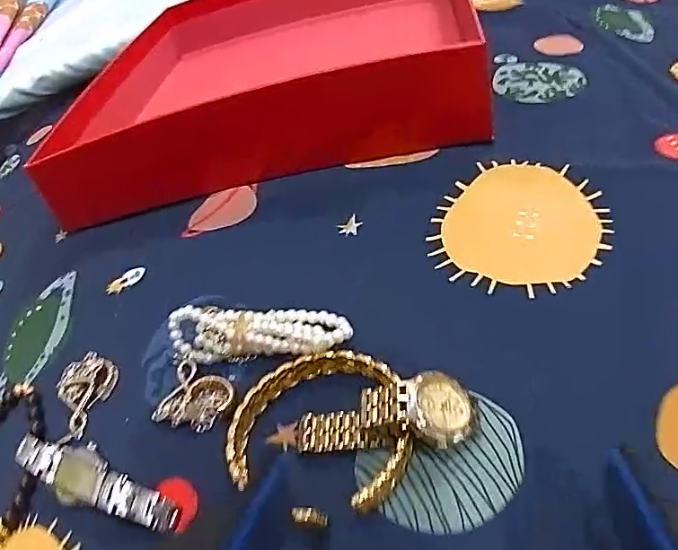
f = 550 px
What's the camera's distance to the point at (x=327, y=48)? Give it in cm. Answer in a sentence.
The camera is separated from the point at (x=327, y=48) by 36.8 centimetres.
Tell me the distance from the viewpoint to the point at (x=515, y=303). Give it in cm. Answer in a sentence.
The range from the camera to the point at (x=515, y=303) is 18.0 centimetres.
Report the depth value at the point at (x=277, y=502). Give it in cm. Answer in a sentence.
Relative to the camera, the point at (x=277, y=502) sits at a depth of 10.7 centimetres.
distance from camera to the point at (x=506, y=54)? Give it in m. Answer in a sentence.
The point at (x=506, y=54) is at a depth of 0.304 metres.
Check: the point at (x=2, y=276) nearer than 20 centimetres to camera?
No.
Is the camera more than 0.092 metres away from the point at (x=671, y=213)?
Yes.
